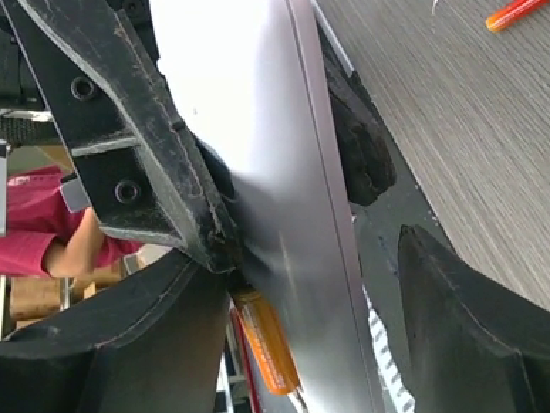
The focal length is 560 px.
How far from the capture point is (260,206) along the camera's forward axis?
96 millimetres

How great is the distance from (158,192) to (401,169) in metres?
0.294

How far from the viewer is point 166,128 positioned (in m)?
0.101

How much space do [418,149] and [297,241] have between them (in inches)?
11.82

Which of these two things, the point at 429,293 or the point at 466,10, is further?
the point at 466,10

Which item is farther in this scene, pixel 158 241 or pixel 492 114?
pixel 492 114

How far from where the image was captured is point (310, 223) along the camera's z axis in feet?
0.316

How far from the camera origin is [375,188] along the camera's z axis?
0.326ft

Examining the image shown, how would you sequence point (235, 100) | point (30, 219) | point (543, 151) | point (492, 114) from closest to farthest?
point (235, 100) < point (543, 151) < point (492, 114) < point (30, 219)

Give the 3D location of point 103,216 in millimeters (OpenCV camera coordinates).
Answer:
(-46, 2, 156)

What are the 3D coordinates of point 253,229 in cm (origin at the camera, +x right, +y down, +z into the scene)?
(-0.4, 0.4, 10.2)

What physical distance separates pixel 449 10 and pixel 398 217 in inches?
5.85

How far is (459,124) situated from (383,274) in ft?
0.440

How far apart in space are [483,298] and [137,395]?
5.3cm

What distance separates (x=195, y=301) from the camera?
10.8 centimetres

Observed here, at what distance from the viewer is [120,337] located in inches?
2.86

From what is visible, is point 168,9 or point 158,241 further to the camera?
point 158,241

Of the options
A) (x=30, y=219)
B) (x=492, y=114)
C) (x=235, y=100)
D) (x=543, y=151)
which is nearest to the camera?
(x=235, y=100)

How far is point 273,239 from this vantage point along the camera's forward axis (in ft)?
0.330

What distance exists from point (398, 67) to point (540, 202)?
0.162m

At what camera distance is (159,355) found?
0.087 m

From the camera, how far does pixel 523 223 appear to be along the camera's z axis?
0.292m

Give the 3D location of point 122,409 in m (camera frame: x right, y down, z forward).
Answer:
(-0.019, 0.025, 0.073)
